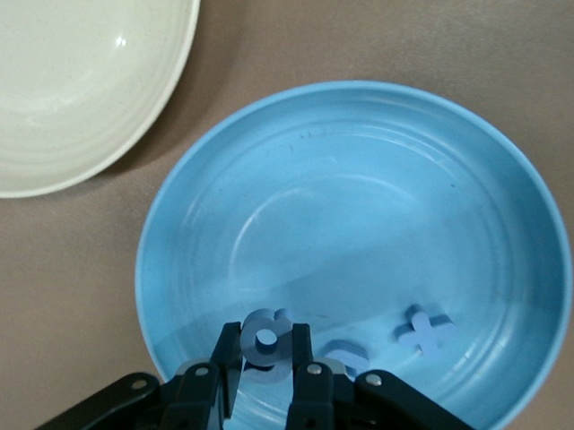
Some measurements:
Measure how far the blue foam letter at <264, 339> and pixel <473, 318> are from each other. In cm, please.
10.7
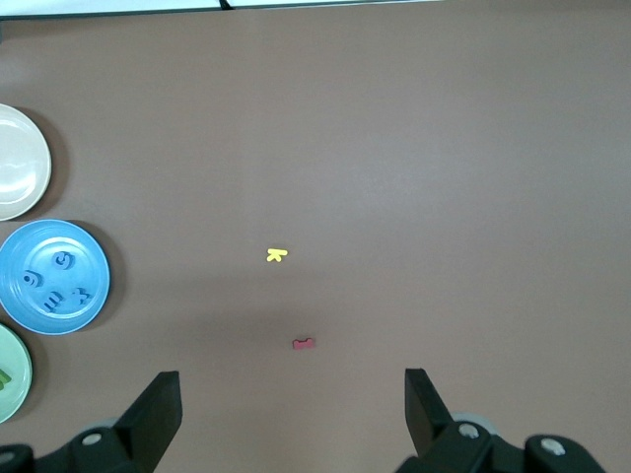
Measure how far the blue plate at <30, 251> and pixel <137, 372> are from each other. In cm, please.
28.3
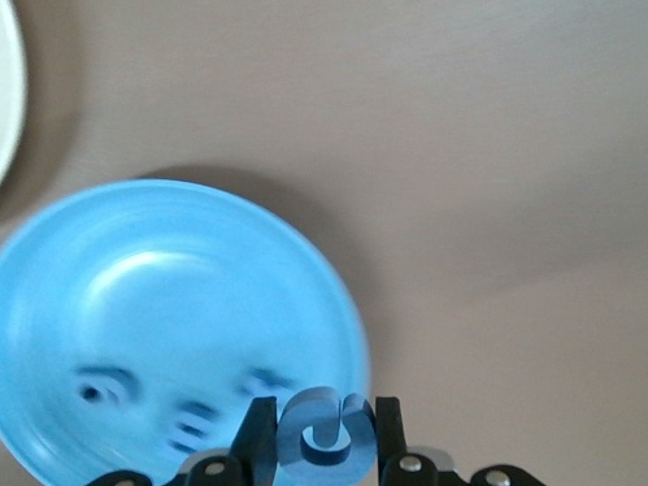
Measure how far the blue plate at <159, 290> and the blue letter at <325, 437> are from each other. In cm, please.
15.4
